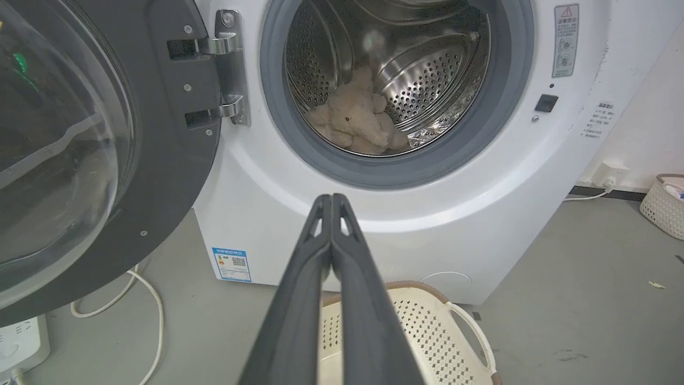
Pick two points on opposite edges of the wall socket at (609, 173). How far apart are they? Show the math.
Real size ≈ 10.3 cm
Edges: (601, 187), (617, 162)
Apparent size = √((617 − 601)² + (187 − 162)²) = 30 px
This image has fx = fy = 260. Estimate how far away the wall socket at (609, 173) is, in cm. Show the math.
Depth = focal length × real size ÷ apparent size = 260 × 10.3 ÷ 30 = 89.3 cm
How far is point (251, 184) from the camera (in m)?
0.418
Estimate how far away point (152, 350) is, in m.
0.487
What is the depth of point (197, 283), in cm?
60.6
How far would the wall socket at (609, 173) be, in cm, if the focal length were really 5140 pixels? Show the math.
Depth = focal length × real size ÷ apparent size = 5140 × 10.3 ÷ 30 = 1764.7 cm
